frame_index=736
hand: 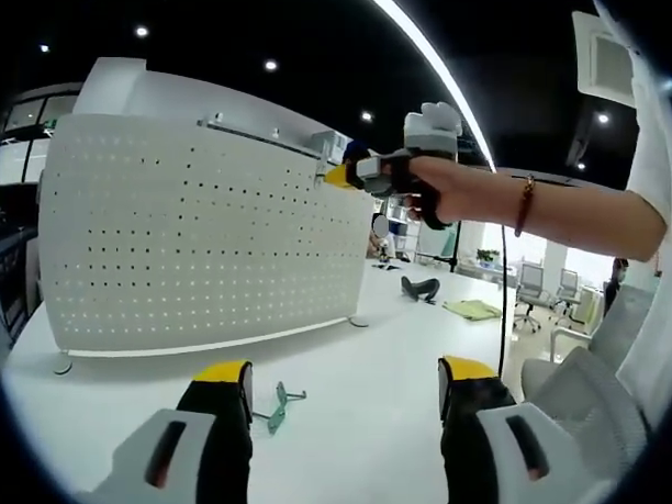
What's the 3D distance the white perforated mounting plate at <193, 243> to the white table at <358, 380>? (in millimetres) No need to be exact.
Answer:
348
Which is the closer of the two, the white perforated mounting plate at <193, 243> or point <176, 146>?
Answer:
point <176, 146>
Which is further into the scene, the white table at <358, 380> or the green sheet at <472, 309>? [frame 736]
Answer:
green sheet
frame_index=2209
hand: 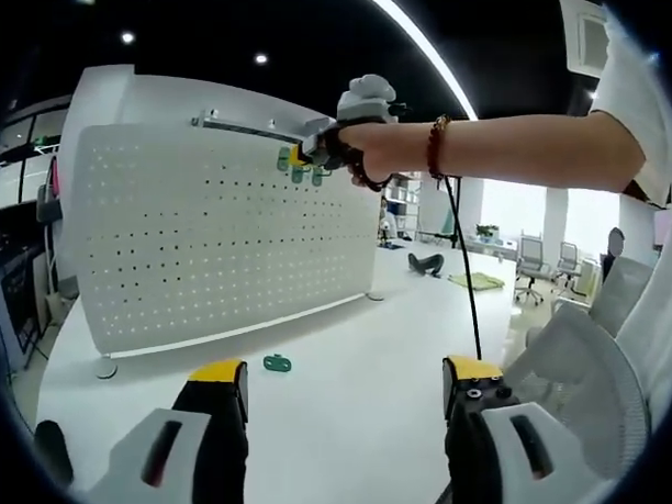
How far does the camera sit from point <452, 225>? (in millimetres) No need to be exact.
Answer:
2056
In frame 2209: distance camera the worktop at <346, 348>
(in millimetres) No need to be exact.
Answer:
402
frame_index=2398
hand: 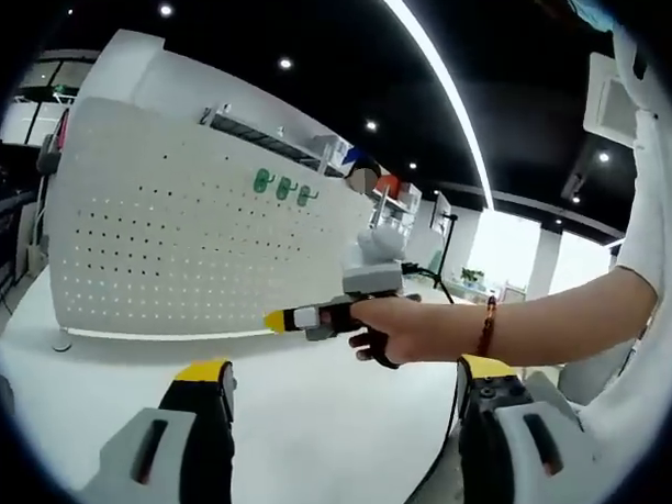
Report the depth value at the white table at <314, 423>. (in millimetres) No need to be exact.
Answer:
264
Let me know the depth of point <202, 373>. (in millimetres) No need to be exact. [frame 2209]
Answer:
80
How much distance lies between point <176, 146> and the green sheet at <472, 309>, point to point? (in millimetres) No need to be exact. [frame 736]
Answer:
1022
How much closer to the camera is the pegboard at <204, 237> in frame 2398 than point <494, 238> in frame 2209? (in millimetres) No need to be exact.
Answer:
2770
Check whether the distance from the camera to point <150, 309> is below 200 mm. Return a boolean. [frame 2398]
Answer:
False
